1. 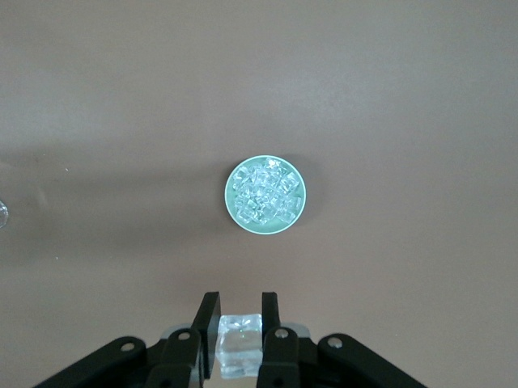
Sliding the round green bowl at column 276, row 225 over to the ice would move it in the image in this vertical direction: down.
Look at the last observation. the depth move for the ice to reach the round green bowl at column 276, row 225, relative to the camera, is farther
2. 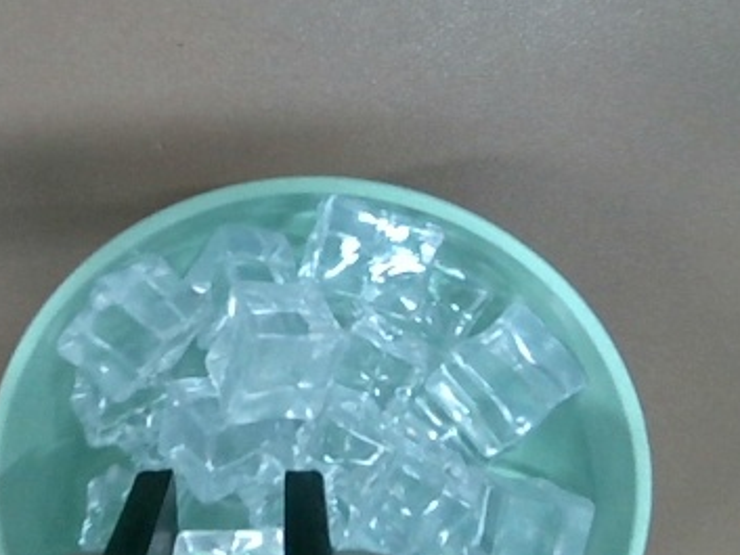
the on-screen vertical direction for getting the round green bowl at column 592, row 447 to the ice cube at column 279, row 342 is up
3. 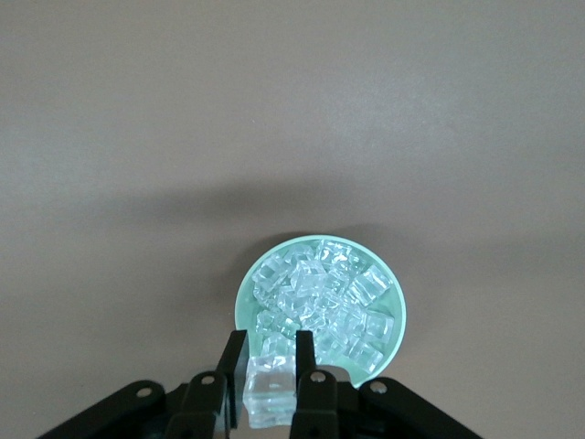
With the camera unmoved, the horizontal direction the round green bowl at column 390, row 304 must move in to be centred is left.
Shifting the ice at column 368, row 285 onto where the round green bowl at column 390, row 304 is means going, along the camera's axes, 1.7 centimetres right, 1.4 centimetres down and 0.3 centimetres back.
